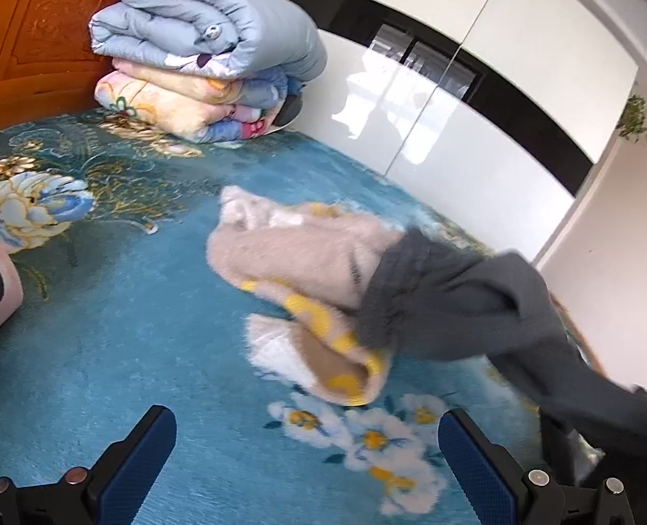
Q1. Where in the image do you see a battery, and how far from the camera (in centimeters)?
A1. Not in frame.

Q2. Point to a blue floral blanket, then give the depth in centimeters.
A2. (145, 344), 20.9 cm

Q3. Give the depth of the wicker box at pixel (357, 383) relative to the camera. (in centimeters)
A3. Not in this picture.

